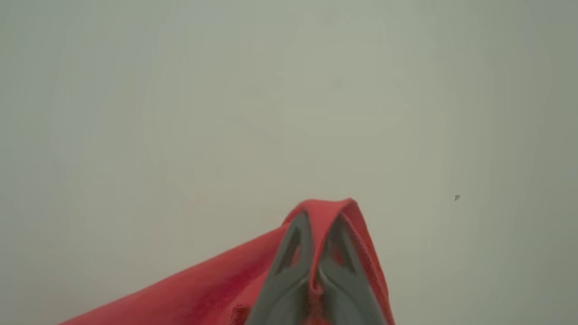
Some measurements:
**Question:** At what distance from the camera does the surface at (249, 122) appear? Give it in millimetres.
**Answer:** Estimated at 361 mm.

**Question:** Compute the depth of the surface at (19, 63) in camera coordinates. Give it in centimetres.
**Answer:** The camera is 36.3 cm from the surface at (19, 63).

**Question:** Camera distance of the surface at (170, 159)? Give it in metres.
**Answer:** Roughly 0.361 m from the viewpoint.

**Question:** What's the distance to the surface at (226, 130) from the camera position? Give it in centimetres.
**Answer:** About 36.1 cm from the camera.

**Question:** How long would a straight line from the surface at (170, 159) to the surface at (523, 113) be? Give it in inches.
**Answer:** roughly 14.9 in

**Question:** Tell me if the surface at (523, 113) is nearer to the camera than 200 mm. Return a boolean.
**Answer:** false

